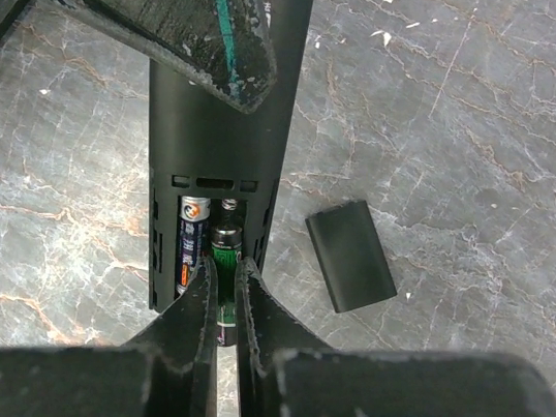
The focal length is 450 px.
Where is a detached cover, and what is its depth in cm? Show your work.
Position in the image: (350, 256)
Edges: (334, 206), (367, 304)
Size in the image = √((367 - 334)² + (304 - 206)²) = 103 px
Real size ≈ 6.3 cm
Distance from the camera = focal length · real size / size in the image = 450 · 6.3 / 103 = 27.5 cm
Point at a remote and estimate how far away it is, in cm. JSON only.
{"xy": [216, 162], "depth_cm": 12.4}
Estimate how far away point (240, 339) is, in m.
0.082
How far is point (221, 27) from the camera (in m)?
0.100
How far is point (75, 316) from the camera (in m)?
0.298
